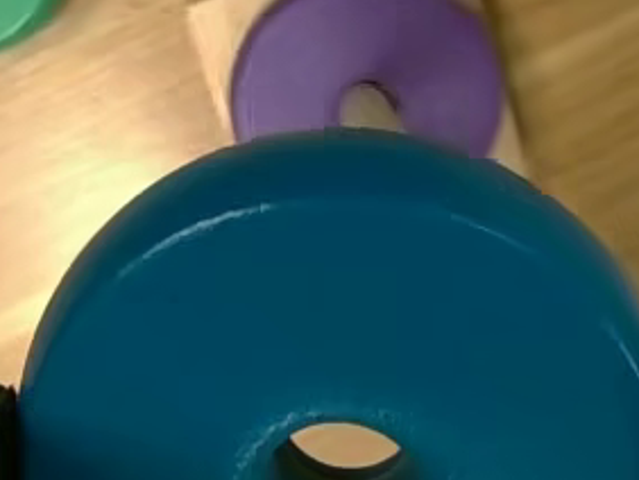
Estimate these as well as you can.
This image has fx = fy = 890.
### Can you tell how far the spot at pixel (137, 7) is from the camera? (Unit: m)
about 0.272 metres

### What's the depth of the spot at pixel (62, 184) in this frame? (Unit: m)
about 0.291 metres

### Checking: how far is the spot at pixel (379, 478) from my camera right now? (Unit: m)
about 0.105 metres

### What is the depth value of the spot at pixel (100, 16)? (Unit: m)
about 0.272 metres

